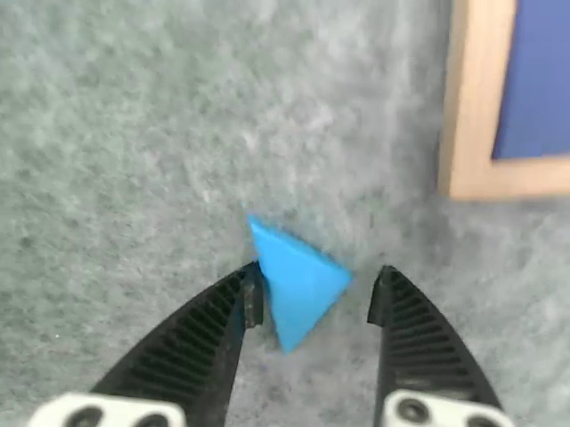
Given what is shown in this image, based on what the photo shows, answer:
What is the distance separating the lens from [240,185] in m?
0.11

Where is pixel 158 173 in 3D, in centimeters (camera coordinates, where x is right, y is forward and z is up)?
(-3.3, 10.8, 0.9)

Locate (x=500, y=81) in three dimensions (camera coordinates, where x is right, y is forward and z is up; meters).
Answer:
(0.052, 0.096, 0.030)

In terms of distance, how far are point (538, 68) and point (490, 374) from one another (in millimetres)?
120

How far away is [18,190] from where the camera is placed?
0.11 meters

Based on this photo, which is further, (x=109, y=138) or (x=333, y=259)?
(x=333, y=259)

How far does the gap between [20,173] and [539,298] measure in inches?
6.67

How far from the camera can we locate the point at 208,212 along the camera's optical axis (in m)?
0.12

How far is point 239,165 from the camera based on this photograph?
0.11 m

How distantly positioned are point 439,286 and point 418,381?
0.06 metres

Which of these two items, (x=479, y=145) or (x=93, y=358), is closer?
(x=479, y=145)

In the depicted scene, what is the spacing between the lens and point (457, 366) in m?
0.09

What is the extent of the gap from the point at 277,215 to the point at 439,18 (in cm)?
6.5

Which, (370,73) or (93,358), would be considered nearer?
(370,73)

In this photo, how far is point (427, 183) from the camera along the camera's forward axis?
119mm

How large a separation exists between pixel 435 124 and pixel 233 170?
5.6 cm

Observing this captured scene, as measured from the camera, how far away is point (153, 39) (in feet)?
0.31

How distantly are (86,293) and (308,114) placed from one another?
8.4 centimetres

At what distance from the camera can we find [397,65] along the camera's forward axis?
10.1 cm

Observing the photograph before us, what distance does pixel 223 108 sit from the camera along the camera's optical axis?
102mm

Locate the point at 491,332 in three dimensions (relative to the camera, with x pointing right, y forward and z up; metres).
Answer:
(0.078, 0.150, -0.046)
